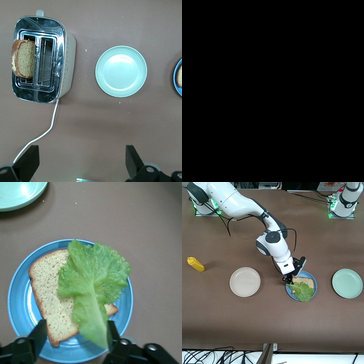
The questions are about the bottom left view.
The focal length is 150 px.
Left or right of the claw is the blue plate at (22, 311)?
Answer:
Measured against the claw, the blue plate at (22, 311) lies left.
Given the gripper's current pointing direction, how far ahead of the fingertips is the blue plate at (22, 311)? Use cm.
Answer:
The fingertips would draw even with the blue plate at (22, 311) after a forward move of 6.1 cm.
